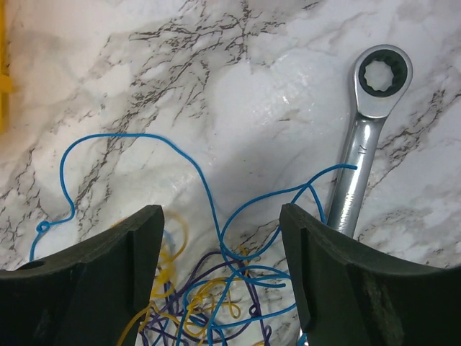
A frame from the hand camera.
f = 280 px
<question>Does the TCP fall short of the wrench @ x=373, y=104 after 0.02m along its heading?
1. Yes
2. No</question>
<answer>1. Yes</answer>
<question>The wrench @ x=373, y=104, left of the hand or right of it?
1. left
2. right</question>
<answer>2. right</answer>
